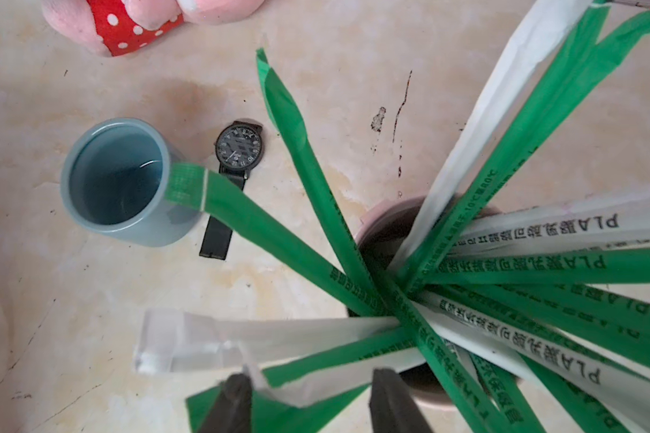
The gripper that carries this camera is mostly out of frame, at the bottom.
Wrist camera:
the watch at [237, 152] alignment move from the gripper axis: Left by 61 mm and down by 35 mm.
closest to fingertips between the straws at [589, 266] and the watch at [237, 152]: The straws.
